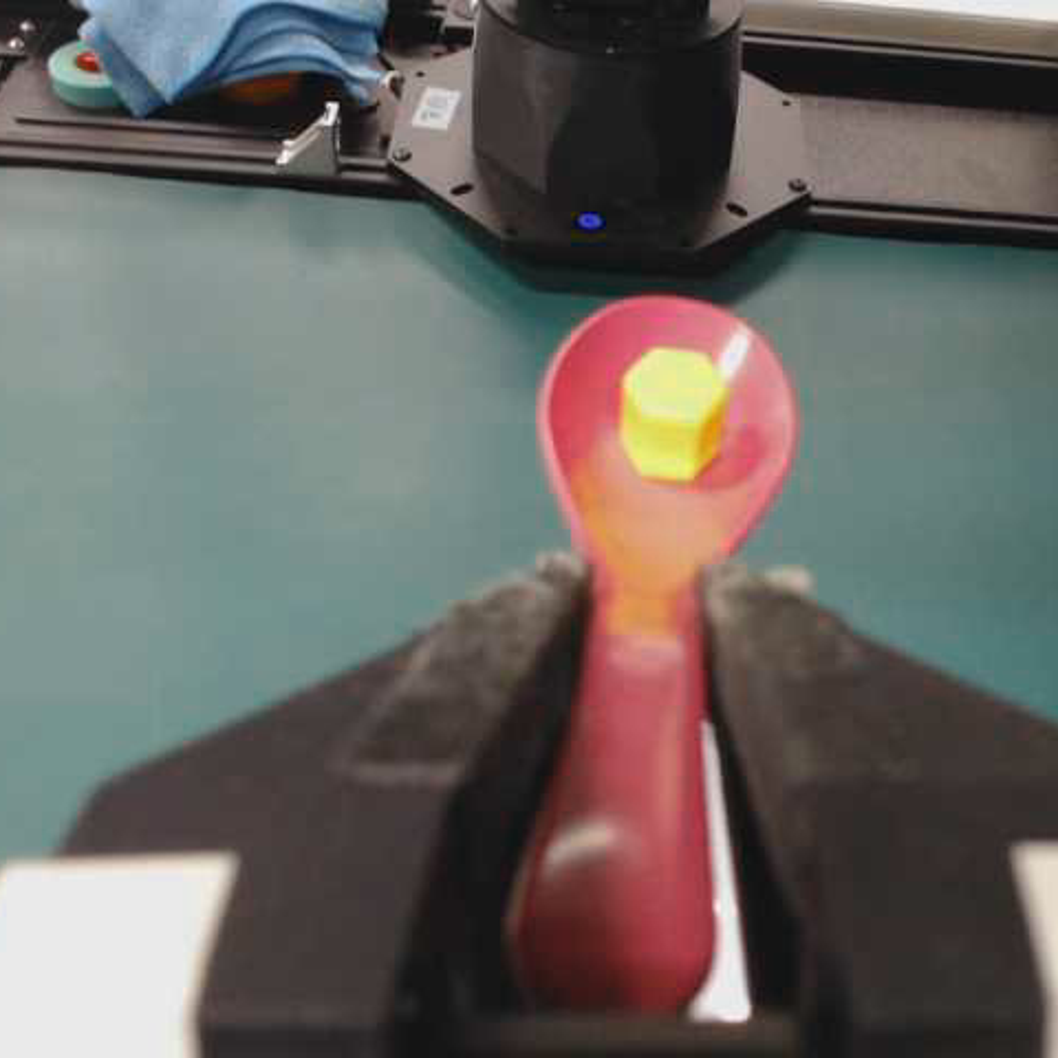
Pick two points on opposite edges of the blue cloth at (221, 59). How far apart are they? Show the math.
True size ≈ 13.7 cm
Edge pixels: (100, 59), (378, 59)
Size in pixels = 378 − 100 = 278 px
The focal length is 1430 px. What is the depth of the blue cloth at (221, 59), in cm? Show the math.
Depth = focal length × true size / size in pixels = 1430 × 13.7 / 278 = 70.5 cm
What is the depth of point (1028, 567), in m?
0.56
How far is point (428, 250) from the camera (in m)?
0.67
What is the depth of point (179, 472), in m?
0.55
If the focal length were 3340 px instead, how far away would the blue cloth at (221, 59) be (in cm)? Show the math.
Depth = focal length × true size / size in pixels = 3340 × 13.7 / 278 = 164.6 cm
